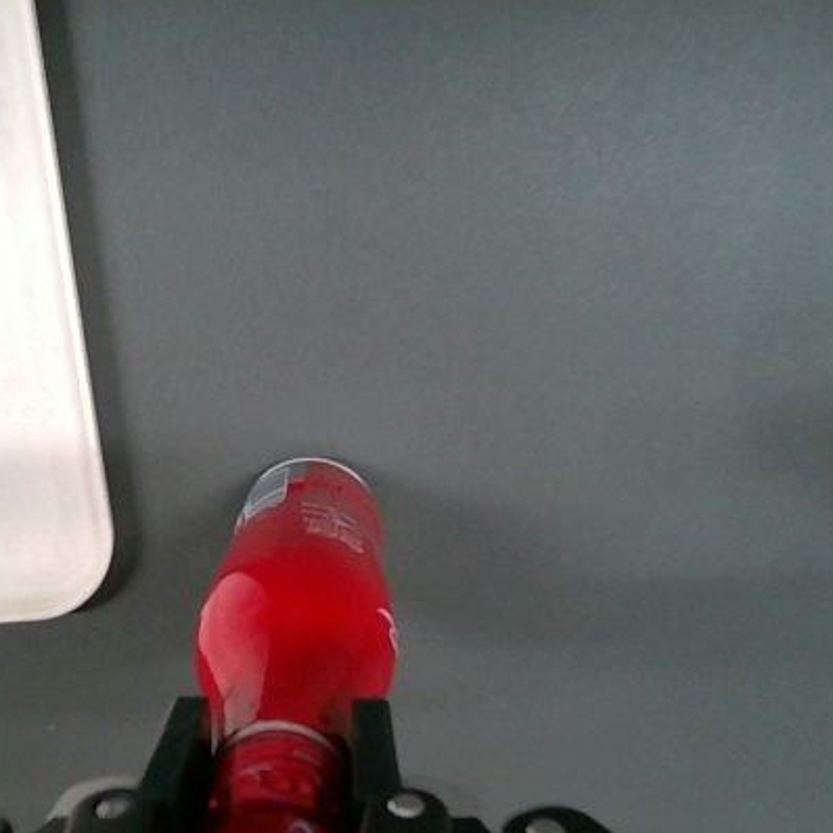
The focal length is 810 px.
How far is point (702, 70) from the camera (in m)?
0.276
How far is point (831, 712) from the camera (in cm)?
33.0
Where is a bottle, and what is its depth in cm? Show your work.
Location: (298, 635)
Edge pixels: (204, 693), (386, 693)
Apparent span = 386 - 204 = 182 px
Real span: about 3.9 cm
Depth = focal length * real span / apparent span = 810 * 3.9 / 182 = 17.4 cm
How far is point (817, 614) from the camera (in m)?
0.321
